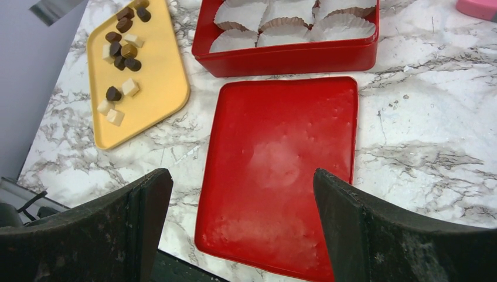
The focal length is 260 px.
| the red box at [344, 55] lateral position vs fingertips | right: 119 mm |
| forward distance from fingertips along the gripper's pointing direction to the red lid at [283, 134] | 151 mm |
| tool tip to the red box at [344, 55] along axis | 193 mm |
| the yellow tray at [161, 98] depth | 456 mm |
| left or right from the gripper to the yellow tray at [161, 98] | left |
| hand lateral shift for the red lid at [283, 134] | right: 52 mm |
